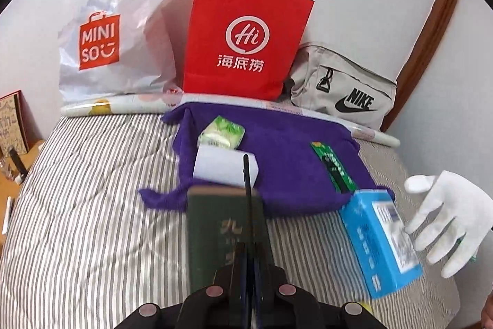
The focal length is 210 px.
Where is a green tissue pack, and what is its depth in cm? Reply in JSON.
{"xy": [222, 132], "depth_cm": 32.2}
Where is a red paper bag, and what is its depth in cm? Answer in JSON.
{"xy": [245, 37], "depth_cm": 32.9}
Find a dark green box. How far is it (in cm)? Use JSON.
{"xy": [217, 234], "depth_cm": 18.7}
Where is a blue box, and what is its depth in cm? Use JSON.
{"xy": [380, 241], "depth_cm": 24.0}
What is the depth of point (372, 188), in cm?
34.4
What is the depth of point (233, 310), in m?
0.071
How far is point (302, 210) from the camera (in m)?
0.285
